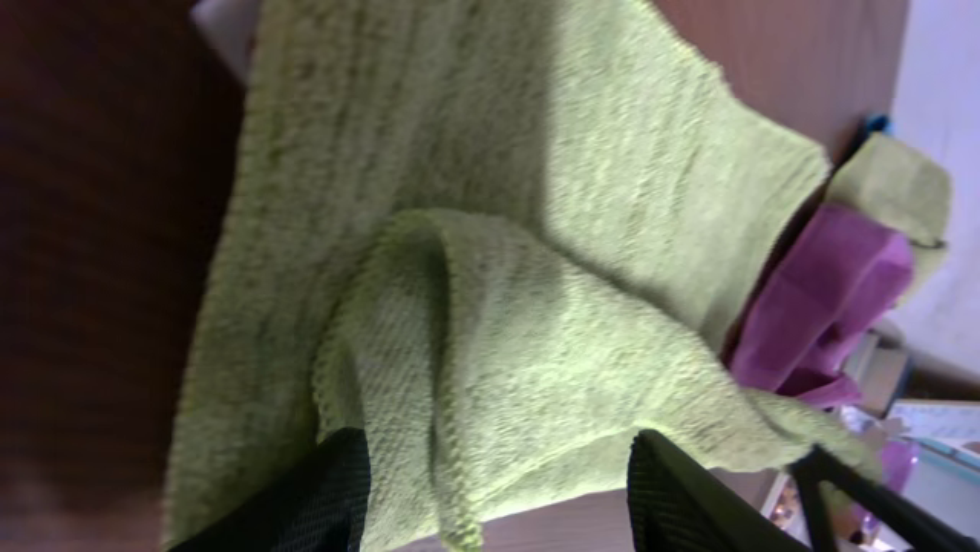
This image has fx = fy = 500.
The arm's lateral step to align the jaws with the cloth near (838, 281) is 9.4 inches right.
